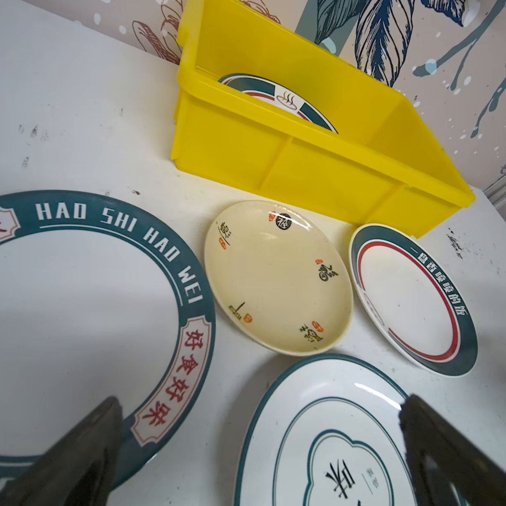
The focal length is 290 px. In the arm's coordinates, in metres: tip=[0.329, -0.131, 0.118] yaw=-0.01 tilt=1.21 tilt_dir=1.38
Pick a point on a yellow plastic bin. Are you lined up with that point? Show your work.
Yellow plastic bin: at (378, 173)
Going straight down, the gripper lands at: (181, 454)
Offset right in the image ≈ 0.155 m
Offset up in the image ≈ 0.232 m
Image right, in the arm's axes = (cos(yaw), sin(yaw)) = (cos(-0.01), sin(-0.01)) = (1.000, -0.010)
Image up, in the arm's axes = (-sin(yaw), cos(yaw)) = (0.010, 1.000)
Move = offset right × image right + offset up × image up = 0.155 × (1.000, -0.010) + 0.232 × (0.010, 1.000) = (0.157, 0.230) m
Goal = tip + move = (0.329, -0.131) + (0.157, 0.230) = (0.486, 0.099) m
Length of the move = √(0.157² + 0.230²) = 0.278 m
Lined up (within 0.02 m)? 0.278 ≥ 0.02, so no
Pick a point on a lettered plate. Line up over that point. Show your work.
Lettered plate: at (415, 306)
Going straight down, the gripper lands at: (181, 454)
Offset right in the image ≈ 0.251 m
Offset up in the image ≈ 0.143 m
Image right, in the arm's axes = (cos(yaw), sin(yaw)) = (cos(-0.01), sin(-0.01)) = (1.000, -0.010)
Image up, in the arm's axes = (-sin(yaw), cos(yaw)) = (0.010, 1.000)
Move = offset right × image right + offset up × image up = 0.251 × (1.000, -0.010) + 0.143 × (0.010, 1.000) = (0.252, 0.140) m
Goal = tip + move = (0.329, -0.131) + (0.252, 0.140) = (0.581, 0.009) m
Length of the move = √(0.252² + 0.140²) = 0.288 m
Lined up before moving (within 0.02 m)? 0.288 ≥ 0.02, so no
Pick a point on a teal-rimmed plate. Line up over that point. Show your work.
Teal-rimmed plate: at (257, 87)
Going straight down, the gripper lands at: (181, 454)
Offset right in the image ≈ 0.034 m
Offset up in the image ≈ 0.415 m
Image right, in the arm's axes = (cos(yaw), sin(yaw)) = (cos(-0.01), sin(-0.01)) = (1.000, -0.010)
Image up, in the arm's axes = (-sin(yaw), cos(yaw)) = (0.010, 1.000)
Move = offset right × image right + offset up × image up = 0.034 × (1.000, -0.010) + 0.415 × (0.010, 1.000) = (0.038, 0.415) m
Goal = tip + move = (0.329, -0.131) + (0.038, 0.415) = (0.367, 0.284) m
Length of the move = √(0.038² + 0.415²) = 0.417 m
Lined up before moving (within 0.02 m)? 0.417 ≥ 0.02, so no
